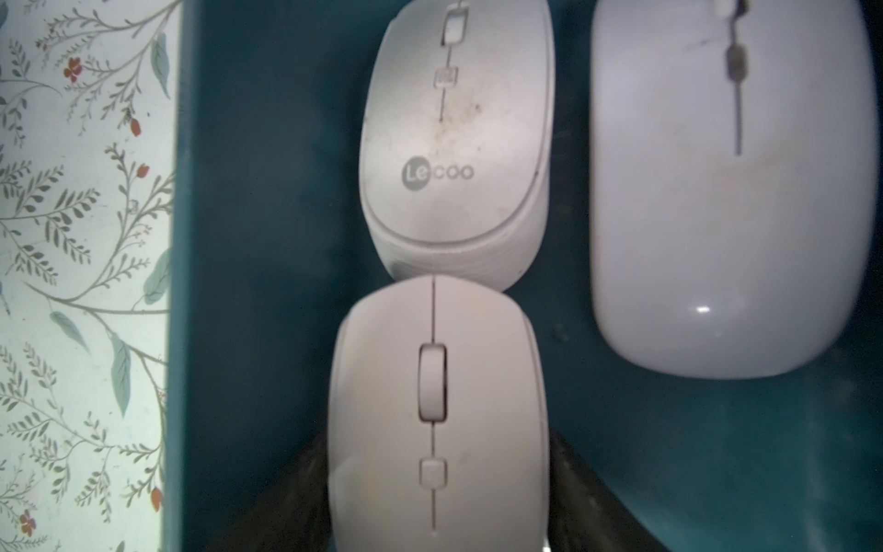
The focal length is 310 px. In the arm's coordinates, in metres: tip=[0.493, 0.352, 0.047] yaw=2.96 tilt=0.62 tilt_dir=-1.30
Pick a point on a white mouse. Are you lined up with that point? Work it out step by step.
White mouse: at (734, 136)
Spot straight below the gripper: (439, 447)
Error right in the picture ≈ 0.071 m
Error up in the picture ≈ 0.075 m
Picture right, in the arm's axes = (cos(yaw), sin(yaw)) = (cos(2.96), sin(2.96)) = (-0.984, 0.181)
Picture up, in the arm's axes = (-sin(yaw), cos(yaw)) = (-0.181, -0.984)
Move = error right * picture right + error up * picture up = 0.071 * (-0.984, 0.181) + 0.075 * (-0.181, -0.984) = (-0.083, -0.061) m
New position = tip + move = (0.493, 0.352) + (-0.083, -0.061) = (0.410, 0.291) m
Distance to move = sqrt((-0.083)^2 + (-0.061)^2) = 0.103 m
Lined up (within 0.02 m)? 0.103 >= 0.02, so no
